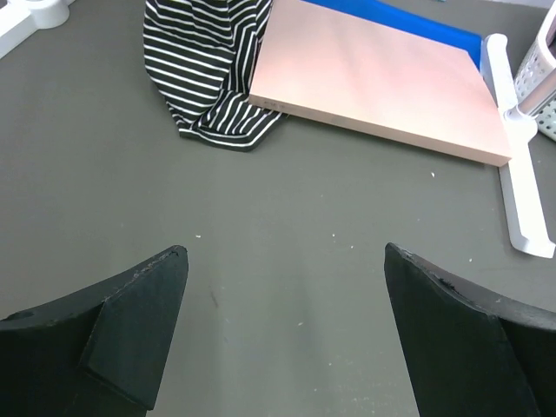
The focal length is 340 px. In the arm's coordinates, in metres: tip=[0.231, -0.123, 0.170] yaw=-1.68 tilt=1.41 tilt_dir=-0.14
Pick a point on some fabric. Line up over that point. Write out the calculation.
Fabric: pixel (201, 43)
Where the gripper would land: (250, 326)
Gap right in the picture ≈ -0.066 m
Gap up in the picture ≈ 0.237 m
Picture right, in the arm's axes = (cos(yaw), sin(yaw)) = (cos(-1.68), sin(-1.68)) = (-0.109, -0.994)
Picture up, in the arm's axes = (-sin(yaw), cos(yaw)) = (0.994, -0.109)
Move = gap right × picture right + gap up × picture up = -0.066 × (-0.109, -0.994) + 0.237 × (0.994, -0.109) = (0.243, 0.040) m
Goal = tip + move = (0.231, -0.123) + (0.243, 0.040) = (0.474, -0.083) m
Length of the move = √(0.243² + 0.040²) = 0.246 m
Lined up to begin with (within 0.02 m)? 0.246 ≥ 0.02, so no
